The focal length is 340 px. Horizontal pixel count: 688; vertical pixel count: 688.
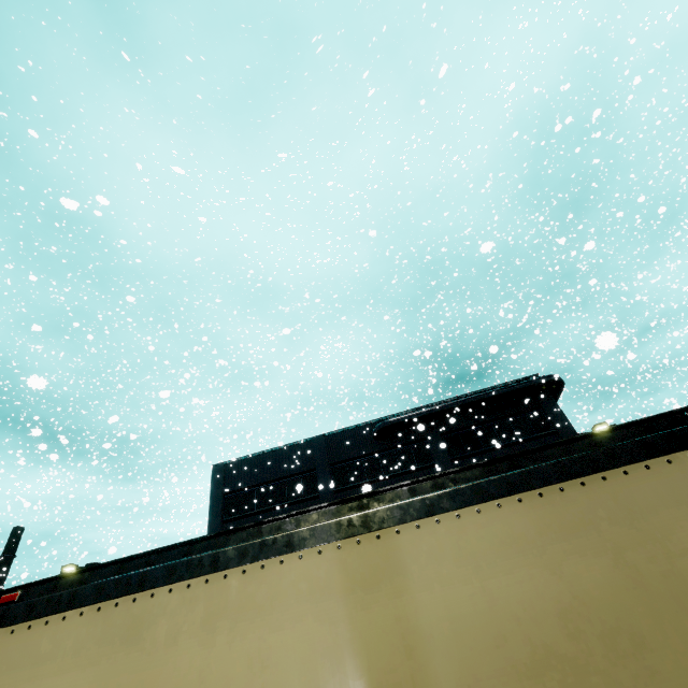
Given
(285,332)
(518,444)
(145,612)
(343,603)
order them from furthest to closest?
(518,444) → (285,332) → (145,612) → (343,603)

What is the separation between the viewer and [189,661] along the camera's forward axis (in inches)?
73.7

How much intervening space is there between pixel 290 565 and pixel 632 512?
1.90m

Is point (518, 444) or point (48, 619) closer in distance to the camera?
point (48, 619)

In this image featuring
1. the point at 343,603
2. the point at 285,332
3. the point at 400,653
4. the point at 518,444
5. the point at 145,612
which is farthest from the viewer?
the point at 518,444

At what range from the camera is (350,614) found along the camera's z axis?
183 centimetres

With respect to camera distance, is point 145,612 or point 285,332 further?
point 285,332

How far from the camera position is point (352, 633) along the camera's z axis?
1.78 metres

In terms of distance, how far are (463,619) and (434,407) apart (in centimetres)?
2286

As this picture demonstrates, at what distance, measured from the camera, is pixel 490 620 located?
1690mm

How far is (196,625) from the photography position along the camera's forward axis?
1969 mm

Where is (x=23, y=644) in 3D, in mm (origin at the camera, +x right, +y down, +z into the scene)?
(-1977, 1851, 2119)

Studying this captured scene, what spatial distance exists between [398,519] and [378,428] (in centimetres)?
2252

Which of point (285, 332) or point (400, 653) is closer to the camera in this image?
point (400, 653)

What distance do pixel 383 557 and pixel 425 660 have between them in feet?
1.52

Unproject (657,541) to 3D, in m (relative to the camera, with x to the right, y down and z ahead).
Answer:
(1.57, 0.99, 1.73)

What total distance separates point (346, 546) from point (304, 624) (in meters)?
0.43

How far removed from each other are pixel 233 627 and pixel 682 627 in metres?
2.18

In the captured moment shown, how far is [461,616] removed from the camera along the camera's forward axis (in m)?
1.72

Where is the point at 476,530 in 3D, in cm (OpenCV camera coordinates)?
(75, 105, 193)

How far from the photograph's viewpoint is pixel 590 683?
4.90ft

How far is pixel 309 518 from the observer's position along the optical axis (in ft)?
7.26

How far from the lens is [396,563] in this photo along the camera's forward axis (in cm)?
192
